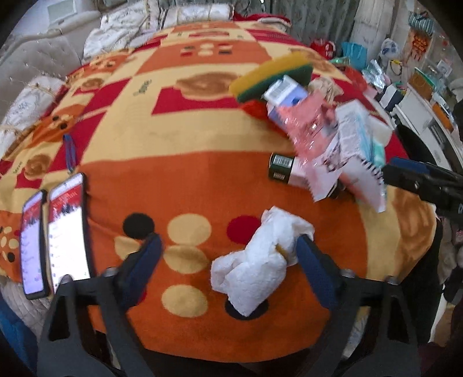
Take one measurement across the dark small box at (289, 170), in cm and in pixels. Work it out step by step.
Real size ≈ 2.8 cm
Endpoints: (287, 184), (293, 156)
Size in pixels = √((293 − 287)² + (184 − 156)²) = 29 px
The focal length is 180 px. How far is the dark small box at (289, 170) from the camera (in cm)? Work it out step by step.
Depth = focal length × real size / size in pixels = 180 × 2.8 / 29 = 17.4 cm
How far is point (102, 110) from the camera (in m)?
0.253
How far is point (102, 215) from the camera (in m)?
0.156
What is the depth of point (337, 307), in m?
0.048
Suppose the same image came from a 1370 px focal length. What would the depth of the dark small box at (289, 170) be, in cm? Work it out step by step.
Depth = focal length × real size / size in pixels = 1370 × 2.8 / 29 = 132.3 cm
